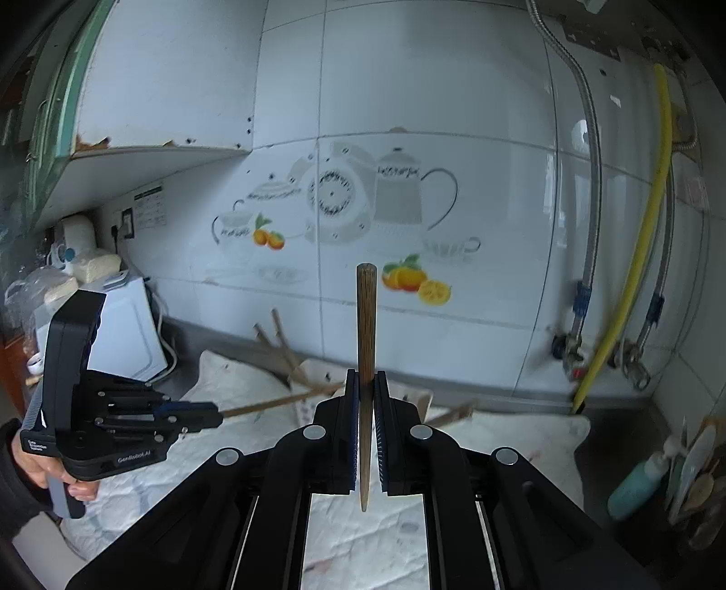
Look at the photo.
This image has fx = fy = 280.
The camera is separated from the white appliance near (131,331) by 46.9 cm.
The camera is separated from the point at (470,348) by 39.2 cm.
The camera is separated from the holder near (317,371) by 41.7 cm.
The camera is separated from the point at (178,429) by 16.5 cm.
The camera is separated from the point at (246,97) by 32.7 cm.
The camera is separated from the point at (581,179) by 25.0 cm.
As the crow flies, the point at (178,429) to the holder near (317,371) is 26.3 cm.
